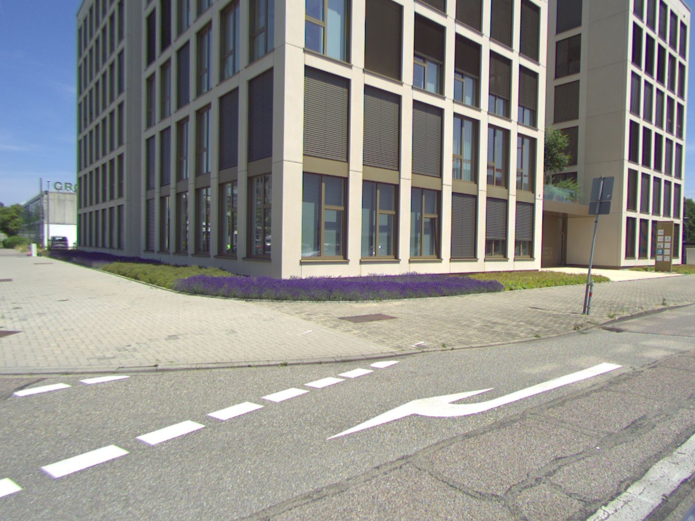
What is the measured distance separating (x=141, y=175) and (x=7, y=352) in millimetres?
23713

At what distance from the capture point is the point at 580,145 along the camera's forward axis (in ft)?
117

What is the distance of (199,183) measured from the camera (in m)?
21.3

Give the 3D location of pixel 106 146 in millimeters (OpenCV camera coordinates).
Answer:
(-18586, -8495, 35765)

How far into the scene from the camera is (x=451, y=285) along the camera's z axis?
14630 millimetres

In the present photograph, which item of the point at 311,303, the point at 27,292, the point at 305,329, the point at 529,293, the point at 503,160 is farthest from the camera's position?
the point at 503,160

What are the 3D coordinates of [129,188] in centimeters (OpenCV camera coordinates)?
(-1485, -473, 3158)

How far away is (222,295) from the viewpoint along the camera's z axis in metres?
12.4

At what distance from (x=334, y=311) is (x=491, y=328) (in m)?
3.51

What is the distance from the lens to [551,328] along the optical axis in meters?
9.85

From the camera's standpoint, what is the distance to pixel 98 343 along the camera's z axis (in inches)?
288

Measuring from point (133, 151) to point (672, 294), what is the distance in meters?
31.7

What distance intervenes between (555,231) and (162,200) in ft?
91.3

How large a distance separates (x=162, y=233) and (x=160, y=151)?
14.6ft

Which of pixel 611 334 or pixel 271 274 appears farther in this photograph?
pixel 271 274

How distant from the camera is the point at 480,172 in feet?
72.6

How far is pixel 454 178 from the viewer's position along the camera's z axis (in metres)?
21.3

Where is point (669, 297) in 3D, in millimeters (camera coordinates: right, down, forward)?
(11422, 1263, 16144)

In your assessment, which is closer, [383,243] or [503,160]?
[383,243]

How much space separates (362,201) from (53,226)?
58.7 metres

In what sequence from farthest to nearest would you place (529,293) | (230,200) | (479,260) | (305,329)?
(479,260), (230,200), (529,293), (305,329)

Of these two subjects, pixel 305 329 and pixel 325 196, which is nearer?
pixel 305 329

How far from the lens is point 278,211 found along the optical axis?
1550 cm
